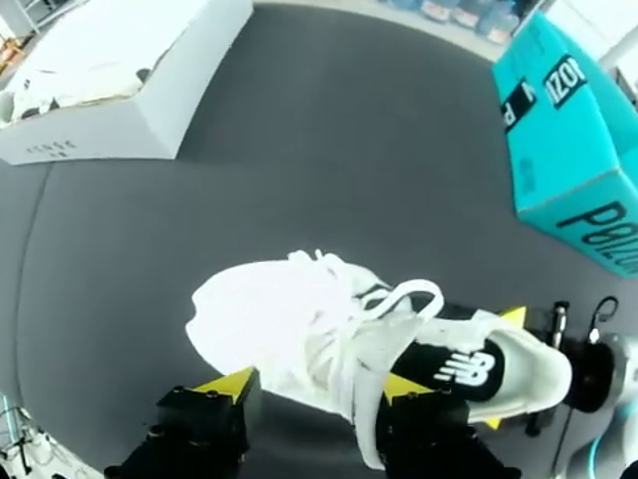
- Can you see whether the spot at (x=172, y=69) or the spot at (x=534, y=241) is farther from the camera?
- the spot at (x=534, y=241)
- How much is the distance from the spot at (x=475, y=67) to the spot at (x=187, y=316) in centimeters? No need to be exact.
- 52 centimeters
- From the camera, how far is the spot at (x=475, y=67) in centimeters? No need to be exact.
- 33 centimeters
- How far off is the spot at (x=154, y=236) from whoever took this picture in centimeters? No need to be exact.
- 23 centimeters
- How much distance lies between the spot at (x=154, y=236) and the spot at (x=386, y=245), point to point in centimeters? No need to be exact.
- 22 centimeters
